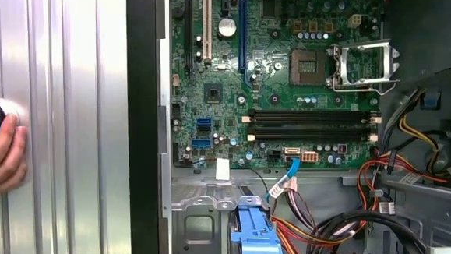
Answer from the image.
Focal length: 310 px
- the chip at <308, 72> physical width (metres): 0.04
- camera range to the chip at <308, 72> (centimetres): 36
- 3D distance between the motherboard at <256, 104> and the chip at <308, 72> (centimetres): 7
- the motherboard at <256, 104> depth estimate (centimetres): 36
